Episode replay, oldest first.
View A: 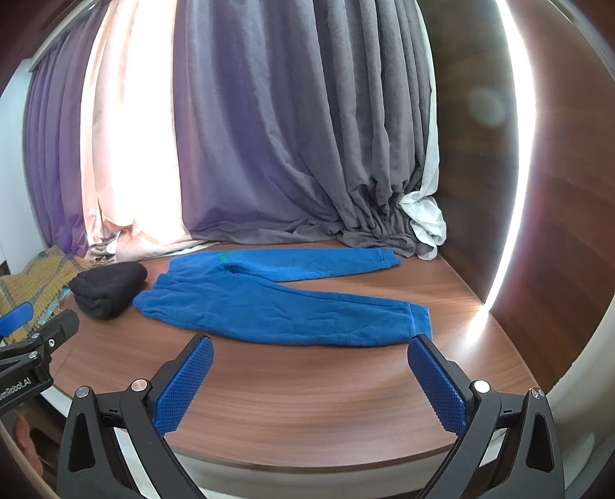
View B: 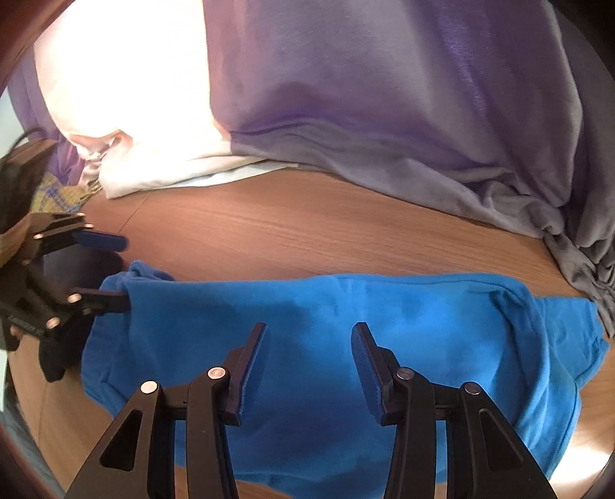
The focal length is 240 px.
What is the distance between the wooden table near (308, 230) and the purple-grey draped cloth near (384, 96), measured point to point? 16.1 cm.
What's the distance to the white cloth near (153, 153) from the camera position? 31.7 cm.
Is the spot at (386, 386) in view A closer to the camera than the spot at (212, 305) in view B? Nope.
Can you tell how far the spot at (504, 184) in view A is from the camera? 31.9 cm.
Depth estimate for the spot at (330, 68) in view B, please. 15.3 cm.
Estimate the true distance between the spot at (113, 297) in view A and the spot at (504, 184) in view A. 86.4 cm.
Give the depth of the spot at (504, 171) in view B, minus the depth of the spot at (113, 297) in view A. -18.4 cm.
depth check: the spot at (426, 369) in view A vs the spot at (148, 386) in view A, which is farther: The spot at (426, 369) in view A.
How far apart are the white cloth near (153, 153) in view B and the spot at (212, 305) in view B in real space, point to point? 34.6 cm.
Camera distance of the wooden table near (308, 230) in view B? 25.1 cm.
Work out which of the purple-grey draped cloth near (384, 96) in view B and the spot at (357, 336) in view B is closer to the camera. The spot at (357, 336) in view B.
